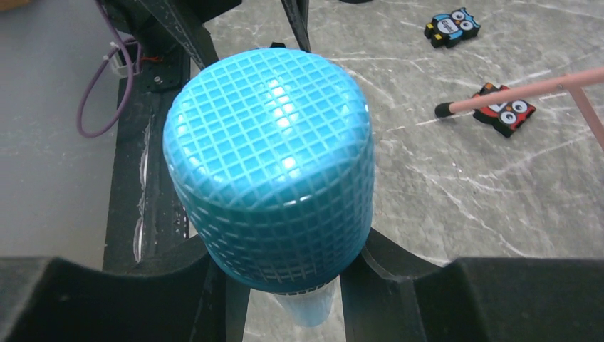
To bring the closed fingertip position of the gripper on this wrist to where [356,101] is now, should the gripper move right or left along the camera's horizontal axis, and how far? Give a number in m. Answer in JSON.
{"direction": "right", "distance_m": 0.016}

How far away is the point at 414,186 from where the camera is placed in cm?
39.6

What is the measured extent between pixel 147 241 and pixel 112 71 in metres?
0.334

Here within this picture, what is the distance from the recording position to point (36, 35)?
0.622 m

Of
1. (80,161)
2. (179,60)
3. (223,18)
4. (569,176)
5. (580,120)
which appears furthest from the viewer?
(223,18)

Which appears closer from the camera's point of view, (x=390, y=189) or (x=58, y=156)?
(x=390, y=189)

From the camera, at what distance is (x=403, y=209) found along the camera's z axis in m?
0.386

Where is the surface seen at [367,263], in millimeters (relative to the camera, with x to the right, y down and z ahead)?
(15, 23, 77)

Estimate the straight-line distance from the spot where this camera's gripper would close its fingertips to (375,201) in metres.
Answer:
0.263

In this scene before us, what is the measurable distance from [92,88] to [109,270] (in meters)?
0.330

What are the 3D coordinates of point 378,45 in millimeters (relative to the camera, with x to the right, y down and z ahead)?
(114, -200, 495)

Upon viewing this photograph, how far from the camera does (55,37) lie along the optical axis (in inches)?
24.08

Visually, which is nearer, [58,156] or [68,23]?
[58,156]

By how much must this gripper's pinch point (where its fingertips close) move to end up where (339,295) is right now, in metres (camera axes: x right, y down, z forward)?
(0.043, 0.127, 0.208)

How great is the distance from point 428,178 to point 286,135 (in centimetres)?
37.2

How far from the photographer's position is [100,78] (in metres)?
0.547

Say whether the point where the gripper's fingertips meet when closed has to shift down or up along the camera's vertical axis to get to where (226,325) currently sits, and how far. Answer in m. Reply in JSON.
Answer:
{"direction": "down", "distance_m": 0.031}

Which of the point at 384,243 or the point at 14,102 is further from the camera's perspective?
the point at 14,102

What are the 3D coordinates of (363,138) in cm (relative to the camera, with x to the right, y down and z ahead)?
(1.2, -0.6, 6.5)

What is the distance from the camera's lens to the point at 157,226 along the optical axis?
0.421 meters

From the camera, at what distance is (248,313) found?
36.4 centimetres

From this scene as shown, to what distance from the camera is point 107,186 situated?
0.455m

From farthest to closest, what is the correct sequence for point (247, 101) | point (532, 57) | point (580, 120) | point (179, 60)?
point (179, 60) > point (532, 57) > point (580, 120) > point (247, 101)

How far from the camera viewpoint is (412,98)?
1.469 ft

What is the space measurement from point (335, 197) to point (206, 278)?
4.3 centimetres

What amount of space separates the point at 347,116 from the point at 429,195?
358mm

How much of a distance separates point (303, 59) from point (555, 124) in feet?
1.520
